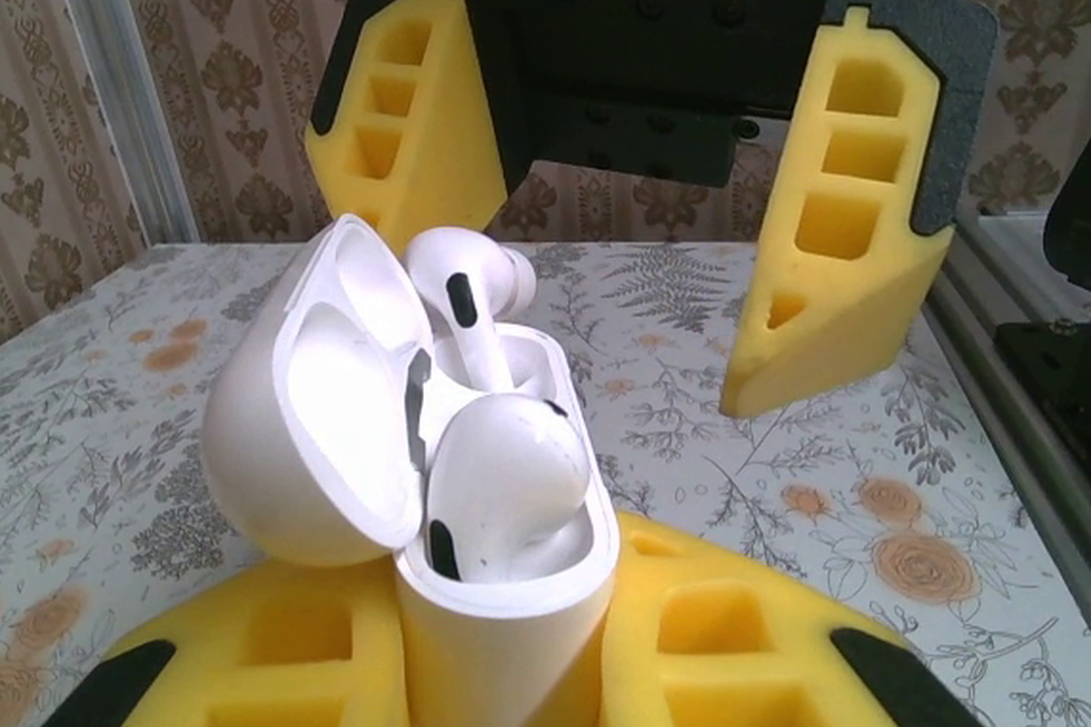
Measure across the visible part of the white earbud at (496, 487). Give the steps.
True span ≈ 1.5 cm
Endpoints: (428, 487), (586, 487)
Span in the image = 586 - 428 = 158 px
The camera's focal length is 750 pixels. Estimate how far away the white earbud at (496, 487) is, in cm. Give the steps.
Depth = focal length × true span / span in the image = 750 × 1.5 / 158 = 7.1 cm
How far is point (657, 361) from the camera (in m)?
0.483
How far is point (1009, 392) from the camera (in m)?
0.411
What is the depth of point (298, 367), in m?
0.067
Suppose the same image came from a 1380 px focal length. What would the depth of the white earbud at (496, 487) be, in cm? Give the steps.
Depth = focal length × true span / span in the image = 1380 × 1.5 / 158 = 13.1 cm
